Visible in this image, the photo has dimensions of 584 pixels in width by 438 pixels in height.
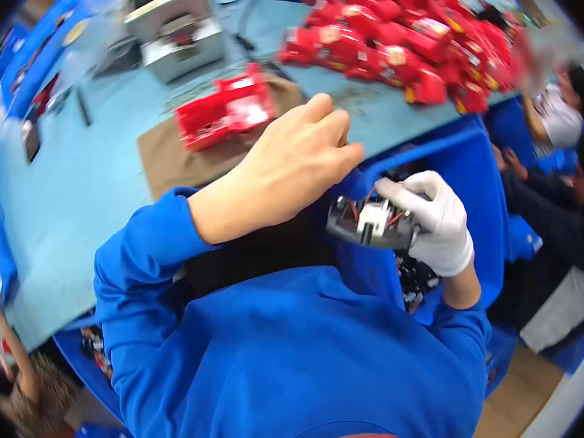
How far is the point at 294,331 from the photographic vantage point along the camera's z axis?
22.8 cm

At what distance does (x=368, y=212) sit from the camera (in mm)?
182

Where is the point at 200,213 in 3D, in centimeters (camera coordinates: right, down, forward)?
(-6.9, -0.4, 16.1)

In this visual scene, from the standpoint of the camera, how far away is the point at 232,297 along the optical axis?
33.5 centimetres

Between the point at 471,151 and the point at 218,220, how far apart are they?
628mm

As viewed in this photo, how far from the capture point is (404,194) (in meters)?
0.181

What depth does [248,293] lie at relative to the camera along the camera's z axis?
1.133 ft

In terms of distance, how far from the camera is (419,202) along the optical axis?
0.574 ft

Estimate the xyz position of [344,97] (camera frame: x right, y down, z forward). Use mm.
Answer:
(94, -218, 355)

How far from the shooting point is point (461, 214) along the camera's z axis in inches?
6.43

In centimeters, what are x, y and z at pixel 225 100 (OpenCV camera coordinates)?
(-8.6, -15.5, 25.6)

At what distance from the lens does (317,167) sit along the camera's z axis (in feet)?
0.475

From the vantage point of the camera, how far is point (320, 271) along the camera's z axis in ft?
1.305
